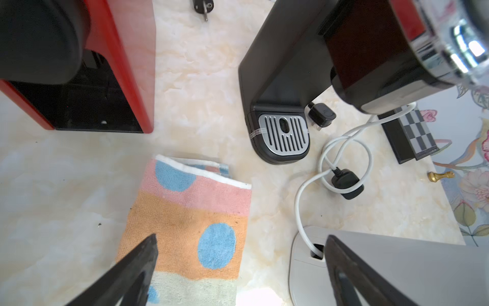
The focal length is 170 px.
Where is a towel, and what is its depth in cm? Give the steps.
Pixel: (191, 205)
Opposite edges: (126, 225), (244, 242)
Size in pixels = √((244 − 126)² + (242 − 225)²) = 119 px
Actual size ≈ 12.2 cm
Distance from the camera = focal length × actual size / size in pixels = 170 × 12.2 / 119 = 17.4 cm
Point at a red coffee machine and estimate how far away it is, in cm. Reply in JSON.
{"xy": [77, 48], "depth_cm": 8.2}
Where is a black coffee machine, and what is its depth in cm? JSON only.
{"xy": [391, 51], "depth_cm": 12.7}
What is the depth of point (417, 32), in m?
0.110
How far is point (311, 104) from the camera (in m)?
0.354
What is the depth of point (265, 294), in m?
0.227
